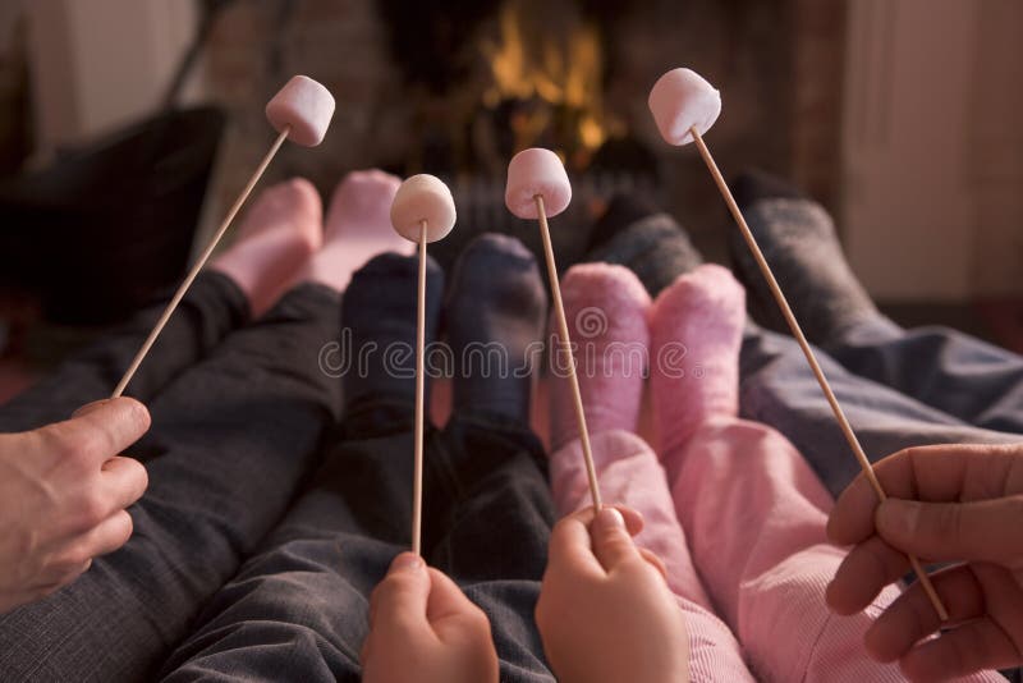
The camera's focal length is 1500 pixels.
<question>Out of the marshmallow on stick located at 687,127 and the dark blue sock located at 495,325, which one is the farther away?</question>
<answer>It would be the dark blue sock.</answer>
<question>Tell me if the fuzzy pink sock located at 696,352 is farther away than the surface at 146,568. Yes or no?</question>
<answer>yes</answer>
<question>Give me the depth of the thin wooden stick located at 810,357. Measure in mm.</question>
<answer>Estimated at 585 millimetres.</answer>
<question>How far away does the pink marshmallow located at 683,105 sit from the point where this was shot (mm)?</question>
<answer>Roughly 617 millimetres from the viewpoint.</answer>
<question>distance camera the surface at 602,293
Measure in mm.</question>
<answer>I'd estimate 938 millimetres.</answer>
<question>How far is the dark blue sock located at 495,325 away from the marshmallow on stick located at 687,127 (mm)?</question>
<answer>I'd say 352 millimetres.</answer>
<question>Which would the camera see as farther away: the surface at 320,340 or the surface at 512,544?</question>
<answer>The farther one is the surface at 320,340.</answer>
